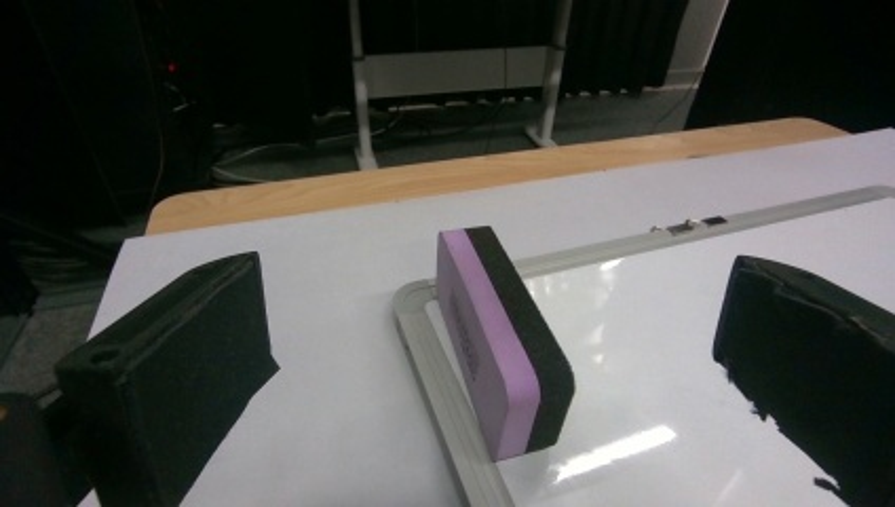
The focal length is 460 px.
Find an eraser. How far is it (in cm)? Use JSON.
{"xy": [511, 358], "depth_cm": 17.4}
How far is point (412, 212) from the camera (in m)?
0.361
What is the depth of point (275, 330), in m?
0.260
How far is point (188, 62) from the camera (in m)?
1.641
